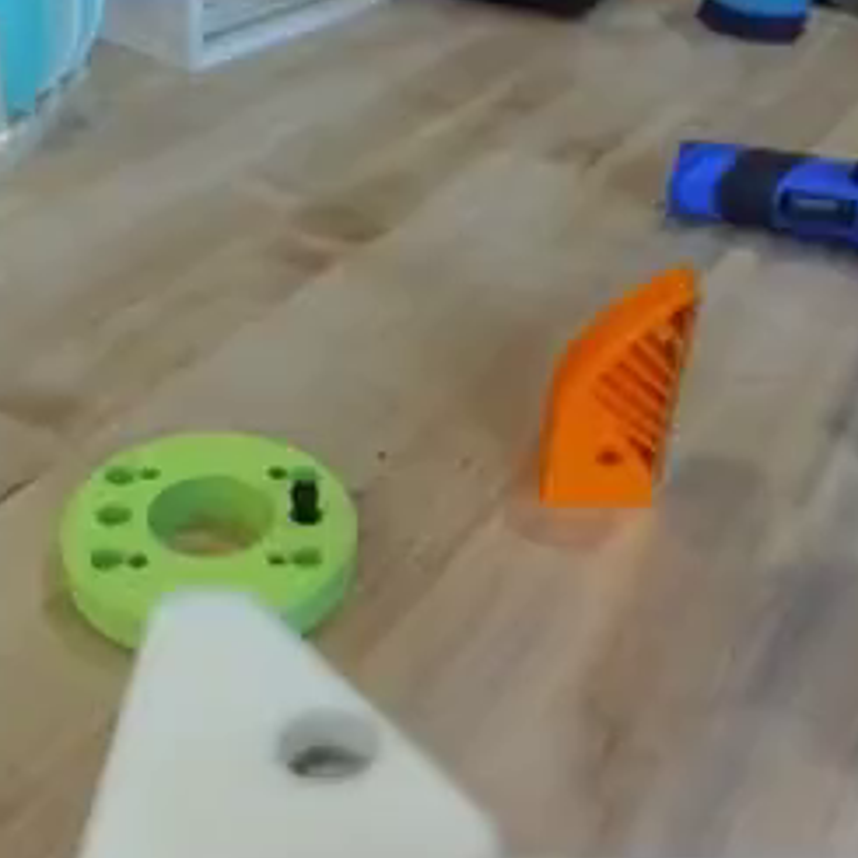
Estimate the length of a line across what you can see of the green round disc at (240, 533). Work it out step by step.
Real size ≈ 8.8 cm
Endpoints: (60, 548), (357, 524)
Apparent size = √((357 − 60)² + (548 − 524)²) = 298 px
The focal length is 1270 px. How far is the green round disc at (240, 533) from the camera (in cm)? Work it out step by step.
Depth = focal length × real size / apparent size = 1270 × 8.8 / 298 = 37.5 cm
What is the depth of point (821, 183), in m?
0.607
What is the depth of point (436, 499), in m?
0.439
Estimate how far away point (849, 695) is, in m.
0.389
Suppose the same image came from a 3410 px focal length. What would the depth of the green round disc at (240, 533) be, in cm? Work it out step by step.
Depth = focal length × real size / apparent size = 3410 × 8.8 / 298 = 100.7 cm
